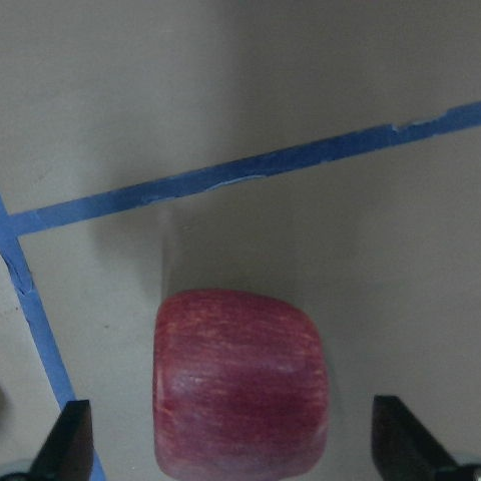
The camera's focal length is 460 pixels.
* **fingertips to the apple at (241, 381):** Right: 0 cm; up: 1 cm; forward: 0 cm.
